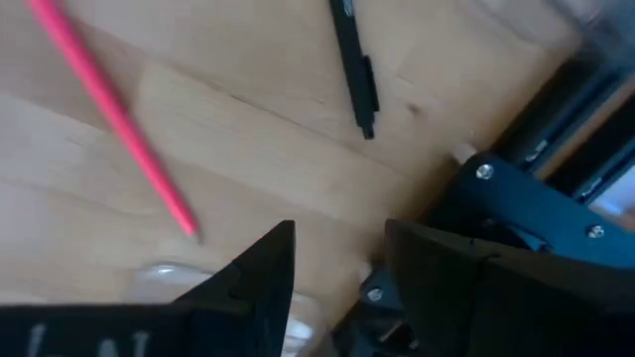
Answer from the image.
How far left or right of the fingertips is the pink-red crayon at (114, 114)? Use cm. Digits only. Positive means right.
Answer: -10.9
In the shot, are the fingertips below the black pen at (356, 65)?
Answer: yes
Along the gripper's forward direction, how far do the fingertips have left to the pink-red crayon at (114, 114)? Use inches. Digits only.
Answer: 2.3
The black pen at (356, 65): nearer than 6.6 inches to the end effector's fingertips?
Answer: yes
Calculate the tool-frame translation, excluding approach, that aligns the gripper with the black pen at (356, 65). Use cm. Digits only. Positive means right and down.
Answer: (0.8, -5.1)
